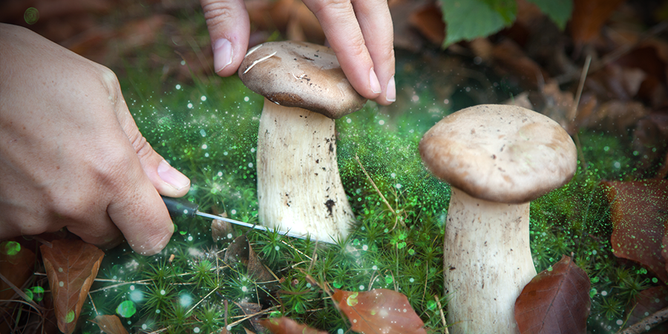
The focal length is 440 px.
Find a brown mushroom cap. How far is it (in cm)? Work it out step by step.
Location: (499, 152)
Endpoints: (419, 145), (577, 161)
Size in pixels = sqrt((577 - 419)**2 + (161 - 145)**2) = 159 px
Actual size ~ 6.7 cm
Depth = focal length * actual size / size in pixels = 440 * 6.7 / 159 = 18.5 cm
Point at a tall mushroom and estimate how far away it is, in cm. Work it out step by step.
Location: (300, 136)
Endpoints: (292, 41), (312, 237)
Size in pixels = sqrt((312 - 292)**2 + (237 - 41)**2) = 197 px
Actual size ~ 11.3 cm
Depth = focal length * actual size / size in pixels = 440 * 11.3 / 197 = 25.2 cm
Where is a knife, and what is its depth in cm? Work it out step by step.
Location: (194, 211)
Endpoints: (163, 201), (329, 243)
Size in pixels = sqrt((329 - 163)**2 + (243 - 201)**2) = 171 px
Actual size ~ 9.4 cm
Depth = focal length * actual size / size in pixels = 440 * 9.4 / 171 = 24.2 cm
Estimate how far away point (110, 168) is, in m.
0.205
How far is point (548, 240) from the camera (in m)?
0.242
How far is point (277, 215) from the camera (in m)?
0.253
